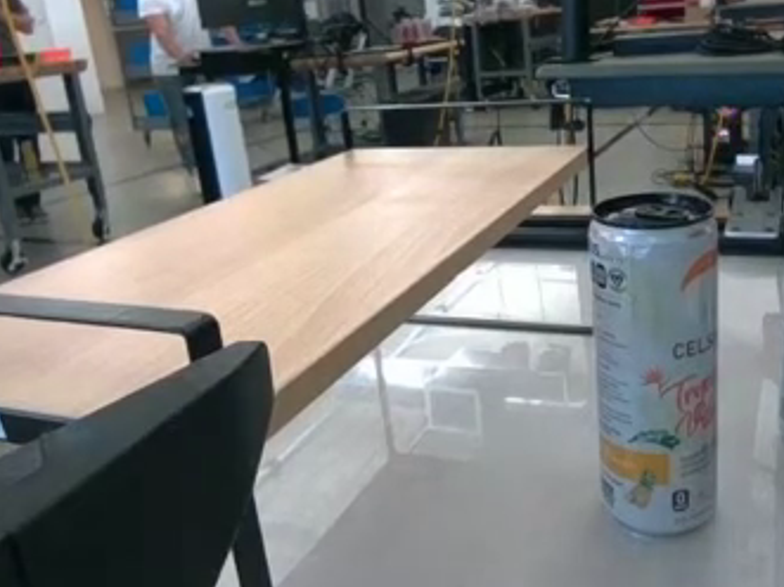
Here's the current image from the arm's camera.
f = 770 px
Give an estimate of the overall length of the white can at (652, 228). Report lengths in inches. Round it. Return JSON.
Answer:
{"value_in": 6}
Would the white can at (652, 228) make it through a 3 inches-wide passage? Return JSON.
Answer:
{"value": true}
